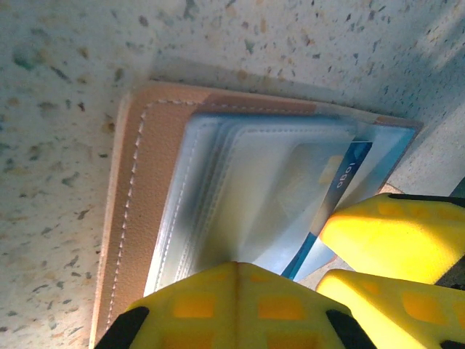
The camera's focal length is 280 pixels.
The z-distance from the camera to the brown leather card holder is 5 cm.
